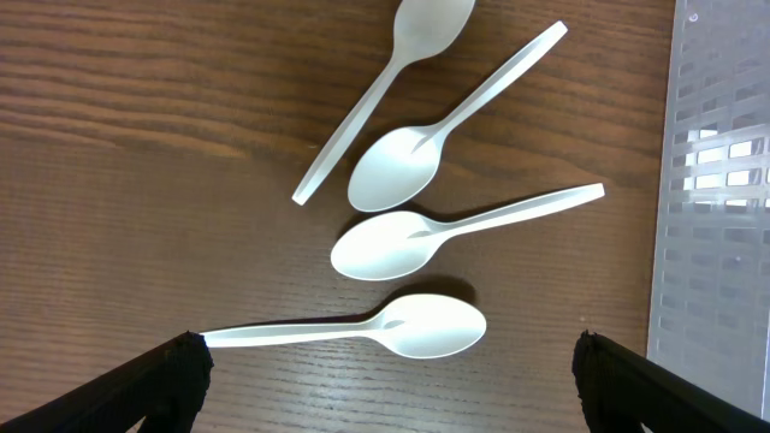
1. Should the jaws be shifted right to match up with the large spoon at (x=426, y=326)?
Yes.
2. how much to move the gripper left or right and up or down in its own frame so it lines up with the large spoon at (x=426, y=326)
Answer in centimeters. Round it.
2 cm right and 8 cm down.
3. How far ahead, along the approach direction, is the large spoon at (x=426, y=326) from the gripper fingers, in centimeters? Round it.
About 10 cm.
